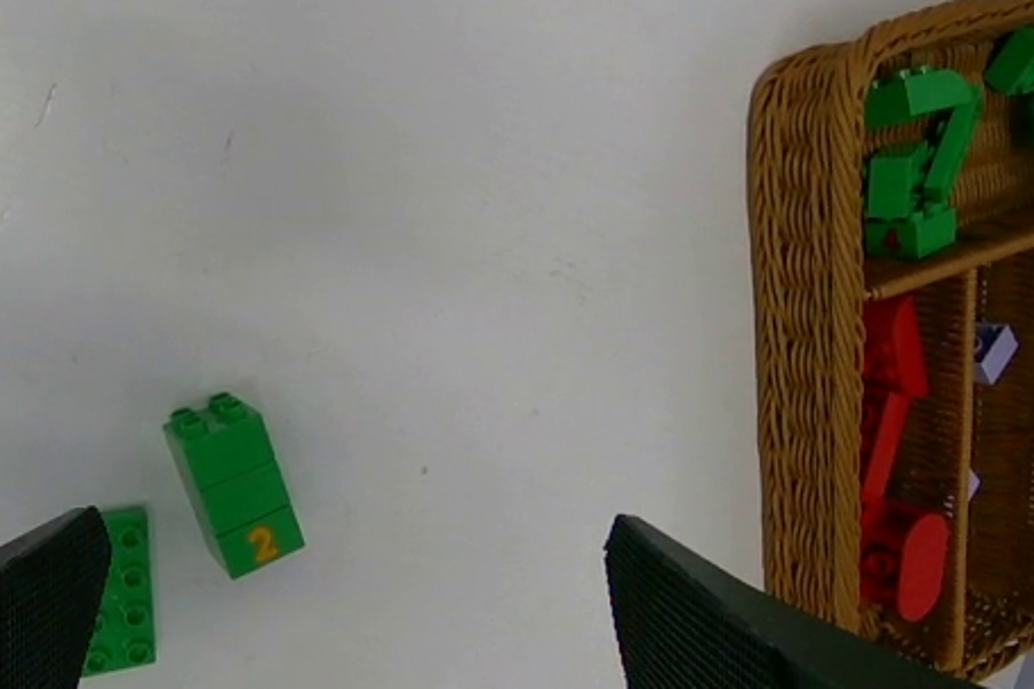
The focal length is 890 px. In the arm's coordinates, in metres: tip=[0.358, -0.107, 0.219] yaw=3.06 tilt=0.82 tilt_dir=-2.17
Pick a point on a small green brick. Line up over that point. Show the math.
Small green brick: at (908, 239)
Where the gripper would land: (118, 373)
Gap right in the picture ≈ 0.403 m
Gap up in the picture ≈ 0.055 m
Picture right, in the arm's axes = (cos(yaw), sin(yaw)) = (cos(3.06), sin(3.06)) = (-0.997, 0.082)
Picture up, in the arm's axes = (-sin(yaw), cos(yaw)) = (-0.082, -0.997)
Move = gap right × picture right + gap up × picture up = 0.403 × (-0.997, 0.082) + 0.055 × (-0.082, -0.997) = (-0.406, -0.022) m
Target = tip + move = (0.358, -0.107) + (-0.406, -0.022) = (-0.048, -0.129) m
Length of the move = √((-0.406)² + (-0.022)²) = 0.407 m
Lined up before the move (within 0.02 m)? 0.407 ≥ 0.02, so no
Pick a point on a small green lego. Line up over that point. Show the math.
Small green lego: at (123, 642)
Where the gripper would land: (118, 373)
Gap right in the picture ≈ -0.005 m
Gap up in the picture ≈ -0.103 m
Picture right, in the arm's axes = (cos(yaw), sin(yaw)) = (cos(3.06), sin(3.06)) = (-0.997, 0.082)
Picture up, in the arm's axes = (-sin(yaw), cos(yaw)) = (-0.082, -0.997)
Move = gap right × picture right + gap up × picture up = -0.005 × (-0.997, 0.082) + (-0.103) × (-0.082, -0.997) = (0.013, 0.102) m
Target = tip + move = (0.358, -0.107) + (0.013, 0.102) = (0.371, -0.005) m
Length of the move = √(0.013² + 0.102²) = 0.103 m
Lined up before the move (within 0.02 m)? 0.103 ≥ 0.02, so no
